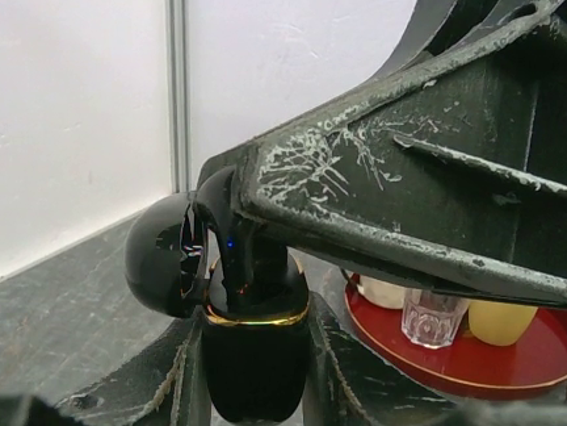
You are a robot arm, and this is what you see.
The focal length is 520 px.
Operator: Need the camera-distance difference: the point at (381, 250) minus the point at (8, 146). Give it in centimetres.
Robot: -59.8 cm
